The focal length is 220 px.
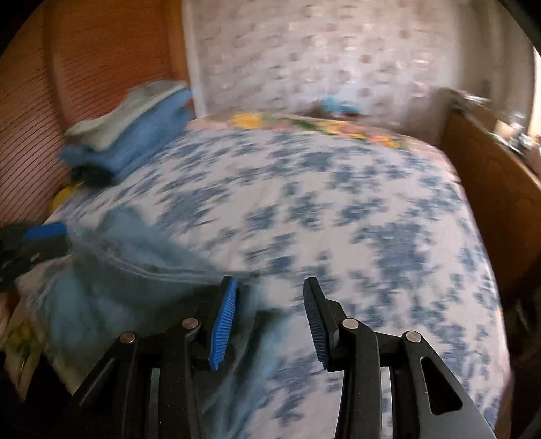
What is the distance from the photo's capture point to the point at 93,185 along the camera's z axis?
1.167 ft

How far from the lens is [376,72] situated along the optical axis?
1.321 metres

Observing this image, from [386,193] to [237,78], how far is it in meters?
1.891

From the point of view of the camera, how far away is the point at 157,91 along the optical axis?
415 millimetres

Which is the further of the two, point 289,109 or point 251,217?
point 289,109

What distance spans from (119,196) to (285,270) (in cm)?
32.4

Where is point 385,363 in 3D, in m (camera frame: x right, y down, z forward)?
(0.043, 0.053, 0.060)

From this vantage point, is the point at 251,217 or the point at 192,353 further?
the point at 251,217

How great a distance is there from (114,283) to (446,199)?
45.7cm

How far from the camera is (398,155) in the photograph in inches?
14.76

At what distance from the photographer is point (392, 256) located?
0.673 ft

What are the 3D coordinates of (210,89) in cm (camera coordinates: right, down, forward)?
(-56.4, -124.0, 176.9)

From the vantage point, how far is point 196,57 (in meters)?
1.546

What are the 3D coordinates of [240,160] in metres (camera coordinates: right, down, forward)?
(-0.052, -0.103, 0.372)

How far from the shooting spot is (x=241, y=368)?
131 millimetres

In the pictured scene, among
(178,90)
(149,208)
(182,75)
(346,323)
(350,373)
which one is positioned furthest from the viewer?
(182,75)

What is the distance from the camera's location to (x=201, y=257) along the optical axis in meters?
0.220

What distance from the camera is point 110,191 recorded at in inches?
13.53

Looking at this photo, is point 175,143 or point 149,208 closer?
point 149,208

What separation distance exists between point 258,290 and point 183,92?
1.637 ft

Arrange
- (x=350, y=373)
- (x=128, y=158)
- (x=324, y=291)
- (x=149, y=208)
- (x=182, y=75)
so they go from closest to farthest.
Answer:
1. (x=350, y=373)
2. (x=324, y=291)
3. (x=149, y=208)
4. (x=128, y=158)
5. (x=182, y=75)

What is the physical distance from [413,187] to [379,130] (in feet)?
5.194

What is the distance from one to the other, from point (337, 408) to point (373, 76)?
6.436 feet
